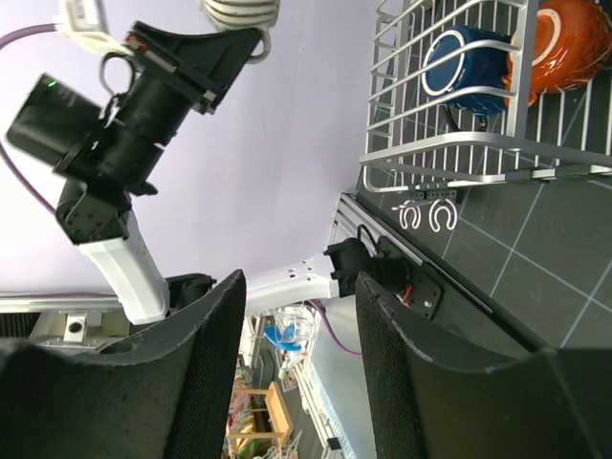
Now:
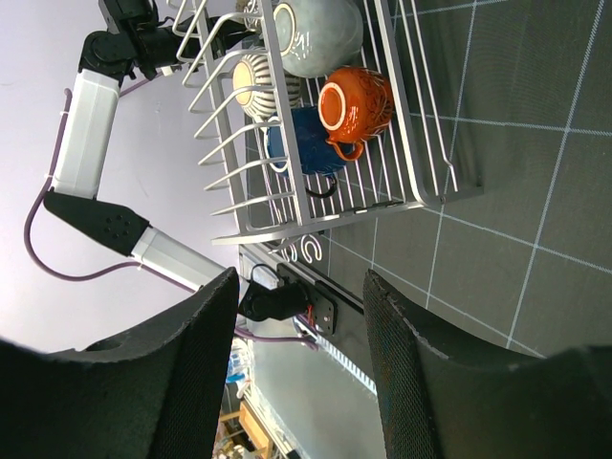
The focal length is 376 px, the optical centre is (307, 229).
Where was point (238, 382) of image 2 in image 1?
[292, 352]
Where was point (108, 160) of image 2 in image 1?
[242, 87]
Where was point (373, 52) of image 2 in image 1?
out of view
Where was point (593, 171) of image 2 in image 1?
out of view
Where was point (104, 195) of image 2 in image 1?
[228, 121]
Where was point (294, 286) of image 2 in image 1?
[397, 260]
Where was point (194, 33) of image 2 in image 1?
out of view
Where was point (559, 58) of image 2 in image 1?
out of view
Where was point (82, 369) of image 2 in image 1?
on the gripper
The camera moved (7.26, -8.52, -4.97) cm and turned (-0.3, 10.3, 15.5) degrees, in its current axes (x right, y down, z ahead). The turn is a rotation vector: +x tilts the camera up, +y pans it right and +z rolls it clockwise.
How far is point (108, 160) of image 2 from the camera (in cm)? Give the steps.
Same point in image 1: (242, 87)
Lens distortion: small
Without the rotation = (242, 87) rotated by (0.3, -10.3, -15.5) degrees = (131, 110)
Shift in y = 110 - 160 = -50 px
Pixels from centre = 110 - 229 = -119 px
Depth = (focal length · move down - pixels from centre · move ahead) / shift = (376 · (-8.52) - (-119) · (-4.97)) / (-50) = (-3203.52 - 591.43) / (-50) = -3794.95 / (-50) = 75.9 cm
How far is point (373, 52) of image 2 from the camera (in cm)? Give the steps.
Same point in image 1: out of view, so can't triangulate
Estimated depth ≈ 45.2 cm
